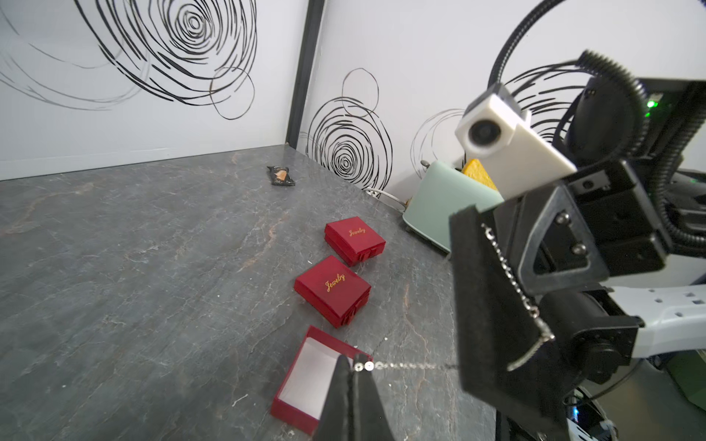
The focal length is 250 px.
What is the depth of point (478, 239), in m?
0.111
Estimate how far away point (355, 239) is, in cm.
44.1
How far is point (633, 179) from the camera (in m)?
0.153
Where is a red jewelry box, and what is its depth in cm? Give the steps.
Pixel: (351, 237)
Edge pixels: (336, 221), (370, 257)
Span in the image = √((370 − 336)² + (257 − 221)²) = 50 px
True span ≈ 8.9 cm
Distance = focal length × true span ÷ span in the image = 250 × 8.9 ÷ 50 = 44.5 cm
